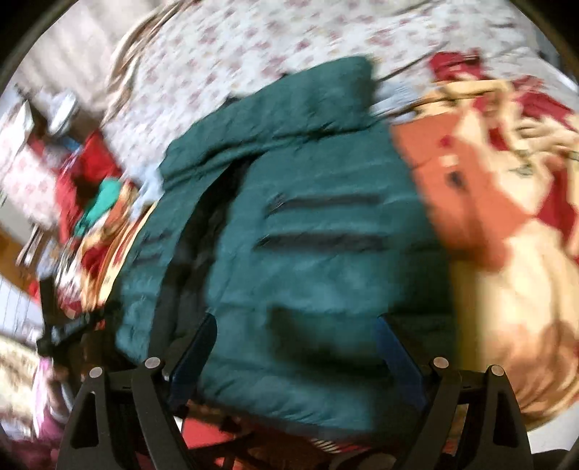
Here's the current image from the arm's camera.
Prompt: Which is nearest the camera out of the spot at (271, 171) and the spot at (417, 278)?
Response: spot at (417, 278)

Prompt: What is the distance between the camera and the spot at (200, 303) (inches)? Just the number.
Response: 7.7

Prompt: Estimate the camera's range to the spot at (429, 200). Give it in inches. Just the number.
Response: 7.1

Prompt: Please tell me the depth of the spot at (163, 100) as seen from the camera. Give it in inches. Just the number.
Response: 20.0

Prompt: What's the range from the camera to the spot at (129, 184) (inches)? Just the number.
Response: 23.0

Prompt: Compute the depth of the spot at (248, 404) in camera coordinates. Give it in inches. Just the number.
Response: 5.3

